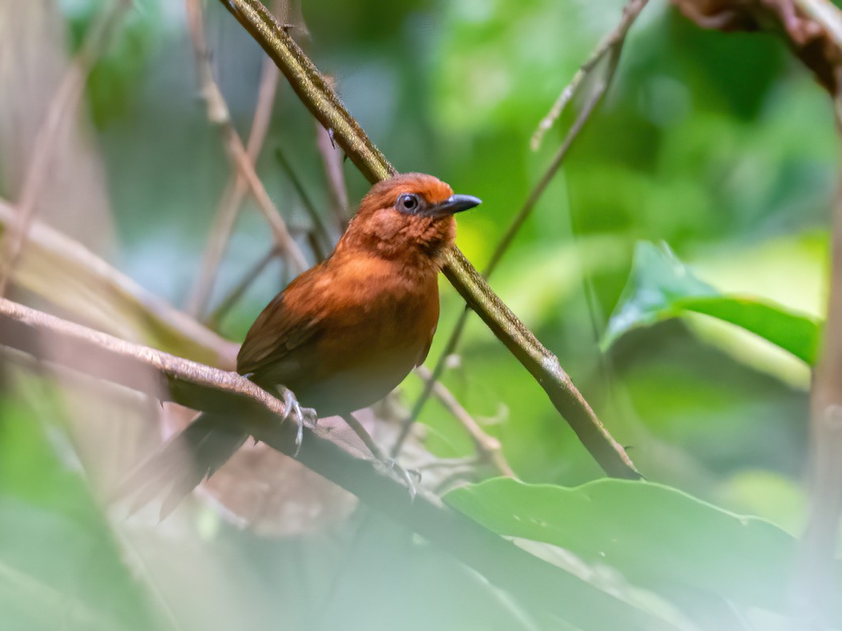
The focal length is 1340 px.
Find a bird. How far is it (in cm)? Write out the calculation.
Location: (343, 323)
Edge pixels: (164, 513), (456, 193)
Span in the image = sqrt((456 - 164)^2 + (513 - 193)^2) = 433 px
Physical span ≈ 14.2 cm
Distance = focal length * physical span / span in the image = 1340 * 14.2 / 433 = 43.9 cm
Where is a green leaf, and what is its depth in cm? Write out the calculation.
Location: (644, 536)
Edge pixels: (451, 492), (791, 567)
Span in the image = sqrt((791 - 451)^2 + (567 - 492)^2) = 348 px
Physical span ≈ 8.8 cm
Distance = focal length * physical span / span in the image = 1340 * 8.8 / 348 = 33.9 cm
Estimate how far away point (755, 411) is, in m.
0.517
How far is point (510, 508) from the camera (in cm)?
35.4
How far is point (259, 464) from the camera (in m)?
0.502
